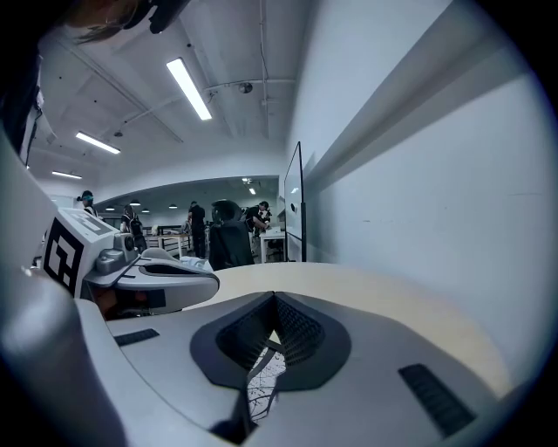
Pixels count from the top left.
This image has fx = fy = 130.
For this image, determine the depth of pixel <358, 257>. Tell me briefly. Approximately 0.78 m.
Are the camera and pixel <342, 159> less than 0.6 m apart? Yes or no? No
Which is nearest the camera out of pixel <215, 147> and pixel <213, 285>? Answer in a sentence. I'd say pixel <213, 285>.
